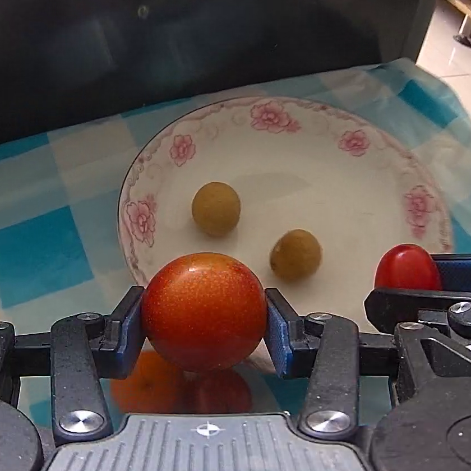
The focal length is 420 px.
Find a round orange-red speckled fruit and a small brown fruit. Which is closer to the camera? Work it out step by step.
Round orange-red speckled fruit: pixel (203, 312), depth ≈ 11.8 cm
Small brown fruit: pixel (216, 203), depth ≈ 21.3 cm
Depths: 11.8 < 21.3
Closer to the camera: round orange-red speckled fruit
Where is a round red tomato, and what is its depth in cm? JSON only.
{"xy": [406, 266], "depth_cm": 14.6}
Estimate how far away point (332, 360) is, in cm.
8.2
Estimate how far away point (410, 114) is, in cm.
30.0
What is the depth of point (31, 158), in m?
0.263
